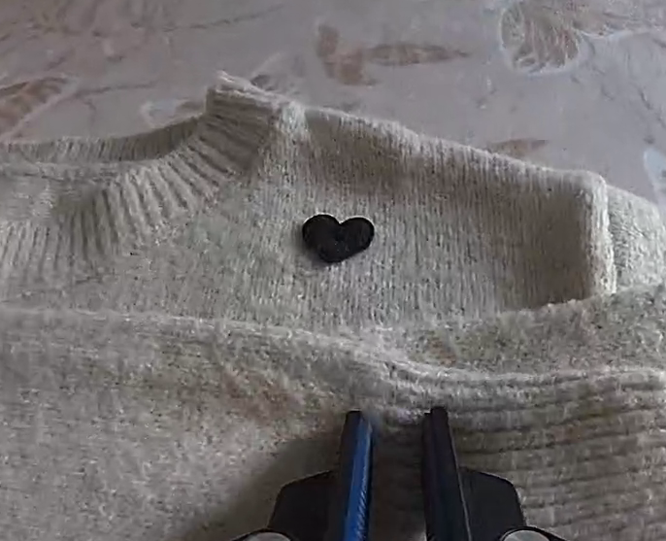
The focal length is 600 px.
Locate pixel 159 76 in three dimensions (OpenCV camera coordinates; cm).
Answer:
(-7.3, -8.0, 23.5)

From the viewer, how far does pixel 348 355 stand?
12.8 cm

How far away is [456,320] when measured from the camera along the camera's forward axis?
142 millimetres

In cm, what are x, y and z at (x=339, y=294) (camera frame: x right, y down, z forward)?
(0.2, 0.6, 15.5)

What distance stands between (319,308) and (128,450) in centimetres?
5.9

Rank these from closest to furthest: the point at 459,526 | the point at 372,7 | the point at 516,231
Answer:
the point at 459,526 → the point at 516,231 → the point at 372,7

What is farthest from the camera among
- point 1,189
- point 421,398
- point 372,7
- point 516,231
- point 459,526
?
point 372,7

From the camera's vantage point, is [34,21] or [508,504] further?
[34,21]

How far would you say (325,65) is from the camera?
0.23 metres

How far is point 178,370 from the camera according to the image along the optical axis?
0.13 metres

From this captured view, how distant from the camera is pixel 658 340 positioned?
0.13m

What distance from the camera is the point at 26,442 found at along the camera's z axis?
0.424ft

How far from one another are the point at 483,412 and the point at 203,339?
0.211 feet

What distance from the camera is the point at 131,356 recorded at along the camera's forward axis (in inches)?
5.36

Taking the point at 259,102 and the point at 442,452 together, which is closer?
the point at 442,452

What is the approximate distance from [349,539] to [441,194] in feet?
0.37

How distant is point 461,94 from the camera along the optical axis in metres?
0.21

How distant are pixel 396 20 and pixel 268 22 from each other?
57 millimetres

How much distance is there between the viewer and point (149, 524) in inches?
4.53

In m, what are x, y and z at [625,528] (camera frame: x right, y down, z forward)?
(0.055, 0.050, 0.099)

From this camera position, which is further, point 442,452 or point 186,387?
point 186,387

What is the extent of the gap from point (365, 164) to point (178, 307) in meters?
0.07
